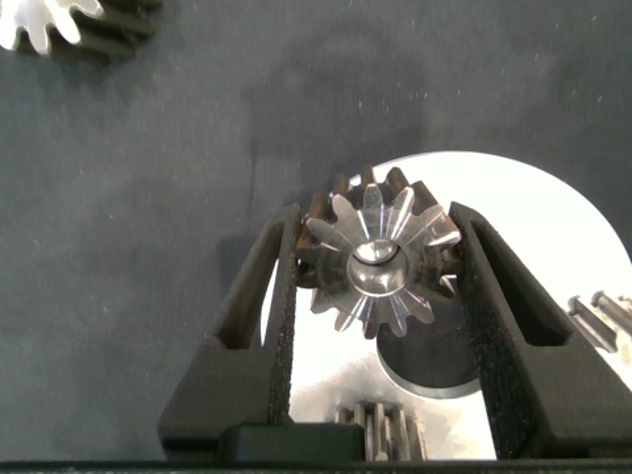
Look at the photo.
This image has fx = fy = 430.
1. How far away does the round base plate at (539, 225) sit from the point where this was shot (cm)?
14.1cm
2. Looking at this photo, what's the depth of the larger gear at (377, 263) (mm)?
107mm
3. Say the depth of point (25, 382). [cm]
18.9cm
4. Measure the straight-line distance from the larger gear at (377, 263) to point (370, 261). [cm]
0.2cm
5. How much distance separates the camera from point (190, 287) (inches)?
6.6in
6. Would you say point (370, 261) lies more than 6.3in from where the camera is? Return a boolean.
false
